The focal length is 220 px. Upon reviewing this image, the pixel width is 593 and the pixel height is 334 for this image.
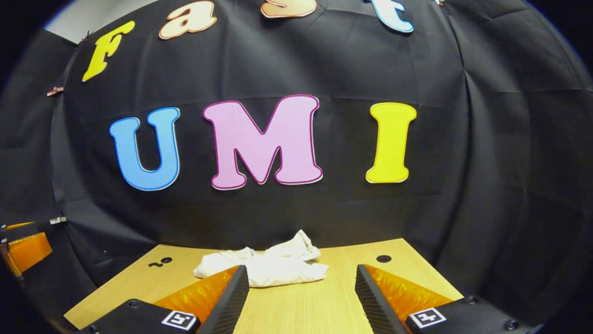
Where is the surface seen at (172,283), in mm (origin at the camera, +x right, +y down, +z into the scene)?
(-441, 462, 547)

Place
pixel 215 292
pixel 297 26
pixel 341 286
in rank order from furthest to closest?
pixel 297 26
pixel 341 286
pixel 215 292

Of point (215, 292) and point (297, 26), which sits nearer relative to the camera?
point (215, 292)

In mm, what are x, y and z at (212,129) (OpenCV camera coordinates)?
(-284, -145, 671)

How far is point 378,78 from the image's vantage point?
2.188ft

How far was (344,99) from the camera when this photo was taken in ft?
2.21

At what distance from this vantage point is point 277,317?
0.42 m

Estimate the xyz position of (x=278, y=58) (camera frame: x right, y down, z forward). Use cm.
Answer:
(-6.0, -42.4, 64.1)

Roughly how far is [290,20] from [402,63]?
18.37 inches

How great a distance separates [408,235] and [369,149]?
473 mm

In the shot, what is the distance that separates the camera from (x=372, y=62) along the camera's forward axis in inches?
25.90

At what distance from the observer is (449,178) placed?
0.72 m

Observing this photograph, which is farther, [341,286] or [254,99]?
[254,99]

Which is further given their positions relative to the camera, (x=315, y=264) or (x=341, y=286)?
(x=315, y=264)

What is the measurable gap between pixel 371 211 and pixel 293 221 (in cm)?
29.9

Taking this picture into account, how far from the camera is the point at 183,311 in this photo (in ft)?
0.24

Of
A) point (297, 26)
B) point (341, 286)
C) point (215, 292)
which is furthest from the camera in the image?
point (297, 26)

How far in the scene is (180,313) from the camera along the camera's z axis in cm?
6.5

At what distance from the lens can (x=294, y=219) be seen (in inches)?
30.06

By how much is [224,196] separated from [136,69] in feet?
2.34

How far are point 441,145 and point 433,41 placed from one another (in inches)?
21.99

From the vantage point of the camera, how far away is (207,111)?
0.65 metres

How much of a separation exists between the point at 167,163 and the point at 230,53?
49.9 centimetres
